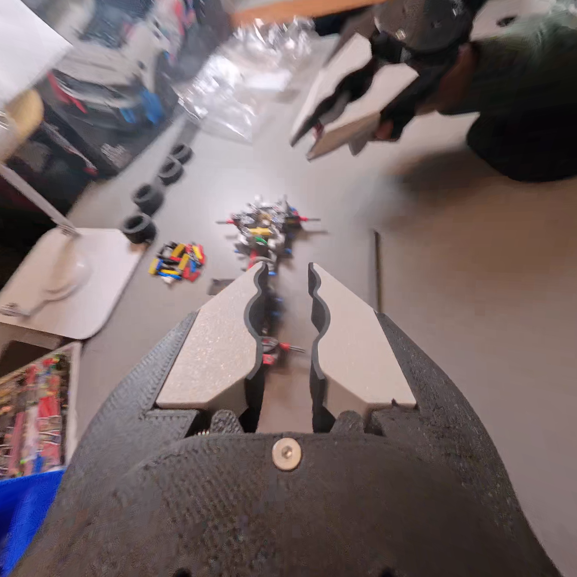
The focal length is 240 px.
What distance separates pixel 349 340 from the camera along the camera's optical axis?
83 mm

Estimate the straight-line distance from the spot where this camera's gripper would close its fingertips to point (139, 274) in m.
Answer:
0.274

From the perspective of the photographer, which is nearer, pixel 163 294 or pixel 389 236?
pixel 389 236

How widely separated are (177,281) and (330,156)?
276mm

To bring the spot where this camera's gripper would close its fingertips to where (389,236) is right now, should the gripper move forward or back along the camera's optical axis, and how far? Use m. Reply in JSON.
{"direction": "forward", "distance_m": 0.119}

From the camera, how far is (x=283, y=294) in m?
0.271

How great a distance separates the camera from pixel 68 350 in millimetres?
303

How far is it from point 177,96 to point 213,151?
0.176 metres

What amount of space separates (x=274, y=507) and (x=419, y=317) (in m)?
0.224

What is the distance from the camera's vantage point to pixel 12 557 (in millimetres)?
170

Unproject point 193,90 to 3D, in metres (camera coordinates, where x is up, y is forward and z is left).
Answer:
(0.363, 0.443, 0.173)

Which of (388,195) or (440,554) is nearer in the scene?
(440,554)

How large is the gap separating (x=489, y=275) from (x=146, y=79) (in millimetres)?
599

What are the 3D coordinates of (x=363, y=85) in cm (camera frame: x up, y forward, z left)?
(18.6, 22.1, -6.8)

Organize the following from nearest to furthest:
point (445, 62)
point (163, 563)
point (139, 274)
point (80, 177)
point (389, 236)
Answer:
point (163, 563) < point (445, 62) < point (389, 236) < point (139, 274) < point (80, 177)

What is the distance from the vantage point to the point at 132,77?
40.9 centimetres

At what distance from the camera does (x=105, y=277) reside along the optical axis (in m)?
0.340

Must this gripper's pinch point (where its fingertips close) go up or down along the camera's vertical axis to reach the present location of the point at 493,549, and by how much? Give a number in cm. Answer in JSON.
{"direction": "down", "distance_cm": 5.7}

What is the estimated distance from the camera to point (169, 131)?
0.484m

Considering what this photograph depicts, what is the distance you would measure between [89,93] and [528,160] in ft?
1.964

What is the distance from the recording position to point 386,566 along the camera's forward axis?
37 mm

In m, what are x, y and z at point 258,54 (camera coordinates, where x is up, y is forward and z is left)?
(0.443, 0.458, 0.057)

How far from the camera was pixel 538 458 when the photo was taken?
0.170m

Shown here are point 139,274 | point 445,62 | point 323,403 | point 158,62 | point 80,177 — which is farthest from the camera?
point 80,177

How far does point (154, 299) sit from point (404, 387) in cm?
31.6

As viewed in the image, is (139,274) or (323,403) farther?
(139,274)

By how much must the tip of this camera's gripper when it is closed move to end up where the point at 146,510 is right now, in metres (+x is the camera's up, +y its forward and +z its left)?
(-0.053, -0.110, 0.025)
